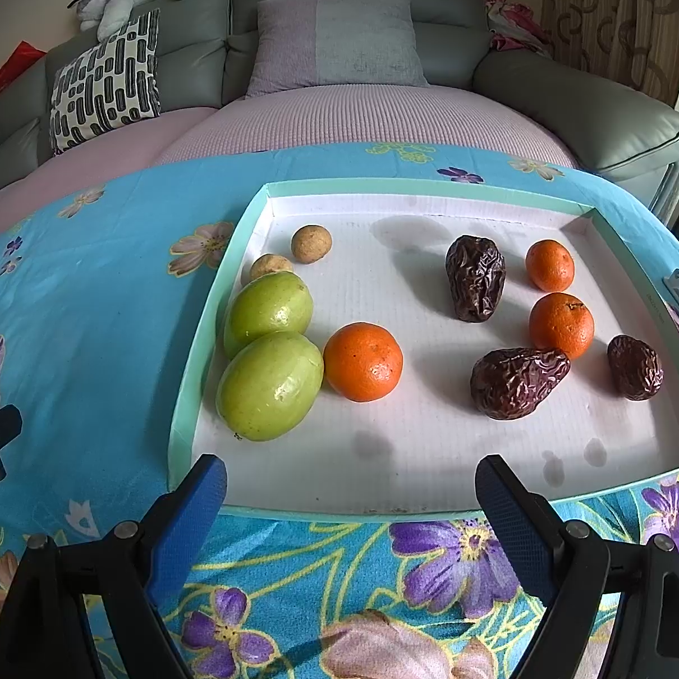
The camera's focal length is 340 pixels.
### Which way should the wrist shift in the image, right or left, to go from hovering above the wrinkled dark brown date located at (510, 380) to hovering above the large orange located at (364, 360)?
left

### If this photo were mirrored top-to-bottom, would the large orange located at (364, 360) appear on the right or left of the smaller orange located at (547, 261)?
left

